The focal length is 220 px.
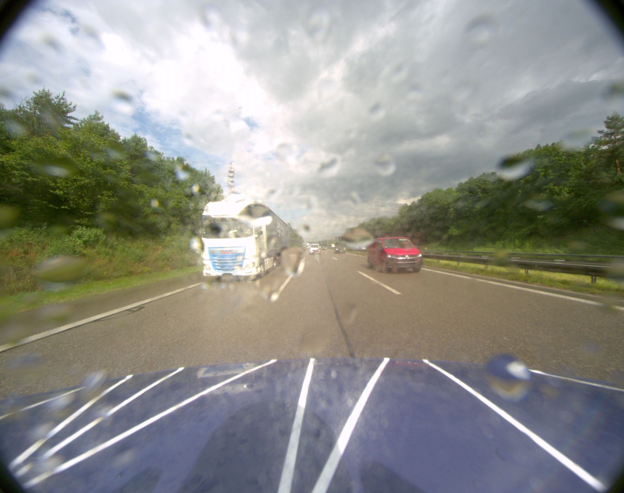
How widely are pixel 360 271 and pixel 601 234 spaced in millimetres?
35058

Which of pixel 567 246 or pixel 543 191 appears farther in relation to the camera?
pixel 543 191

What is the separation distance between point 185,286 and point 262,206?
17.6ft

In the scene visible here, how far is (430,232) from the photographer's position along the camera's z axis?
2616 inches

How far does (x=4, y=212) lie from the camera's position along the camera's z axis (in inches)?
505

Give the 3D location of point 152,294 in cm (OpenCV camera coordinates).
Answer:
(-630, 177, 856)

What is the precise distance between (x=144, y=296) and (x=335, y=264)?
40.7 ft

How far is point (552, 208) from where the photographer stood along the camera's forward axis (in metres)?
33.7

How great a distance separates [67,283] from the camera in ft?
33.3

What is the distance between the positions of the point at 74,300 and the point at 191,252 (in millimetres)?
15281

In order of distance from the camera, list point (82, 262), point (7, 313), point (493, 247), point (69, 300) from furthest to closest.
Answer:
1. point (493, 247)
2. point (82, 262)
3. point (69, 300)
4. point (7, 313)

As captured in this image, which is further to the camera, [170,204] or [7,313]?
[170,204]

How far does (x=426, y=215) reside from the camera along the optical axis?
218 feet

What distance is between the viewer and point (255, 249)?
9.92m

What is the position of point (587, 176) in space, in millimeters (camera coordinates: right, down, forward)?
(40915, -10751, 32659)

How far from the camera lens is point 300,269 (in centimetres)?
1599

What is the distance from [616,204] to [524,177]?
11811mm

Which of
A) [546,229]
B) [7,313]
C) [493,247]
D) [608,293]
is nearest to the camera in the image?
[608,293]

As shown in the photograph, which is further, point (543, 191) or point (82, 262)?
point (543, 191)

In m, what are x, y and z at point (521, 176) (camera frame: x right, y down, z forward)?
(34.11, -11.85, 35.88)

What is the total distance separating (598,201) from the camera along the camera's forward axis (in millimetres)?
27018

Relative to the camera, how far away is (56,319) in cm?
559

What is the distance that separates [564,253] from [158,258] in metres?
44.6
